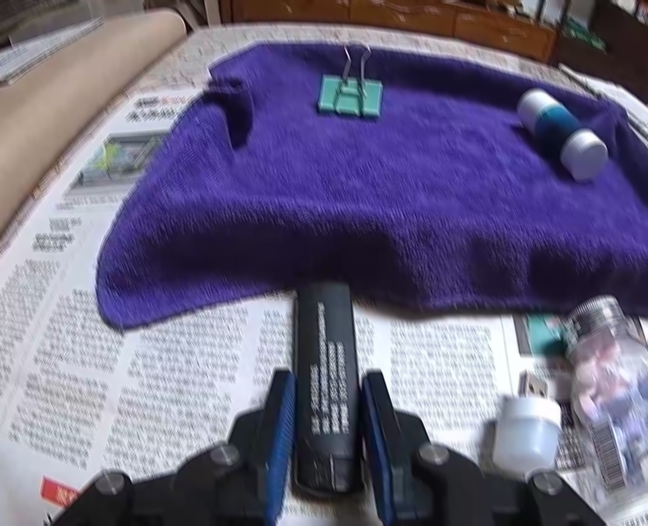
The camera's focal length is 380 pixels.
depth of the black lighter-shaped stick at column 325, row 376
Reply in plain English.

About 11.5 centimetres from the camera.

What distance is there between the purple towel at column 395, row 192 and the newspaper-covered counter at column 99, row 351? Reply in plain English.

roughly 15.8 centimetres

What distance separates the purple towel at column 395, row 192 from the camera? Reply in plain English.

About 19.2 centimetres from the camera.

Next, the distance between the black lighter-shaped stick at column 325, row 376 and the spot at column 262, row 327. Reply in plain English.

Approximately 3.7 centimetres.

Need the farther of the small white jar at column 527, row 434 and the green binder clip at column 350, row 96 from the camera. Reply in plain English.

The green binder clip is farther.

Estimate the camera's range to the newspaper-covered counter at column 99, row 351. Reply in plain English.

Looks like 12.9 centimetres.

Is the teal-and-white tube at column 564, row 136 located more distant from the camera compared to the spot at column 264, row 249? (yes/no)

Yes

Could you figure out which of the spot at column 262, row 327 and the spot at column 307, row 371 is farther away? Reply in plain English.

The spot at column 262, row 327 lies farther out.

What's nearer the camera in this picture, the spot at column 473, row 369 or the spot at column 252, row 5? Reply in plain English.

That would be the spot at column 473, row 369.

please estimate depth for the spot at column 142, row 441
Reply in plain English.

Roughly 10.8 centimetres from the viewpoint.

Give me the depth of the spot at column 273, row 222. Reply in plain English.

Roughly 13.1 centimetres from the viewpoint.

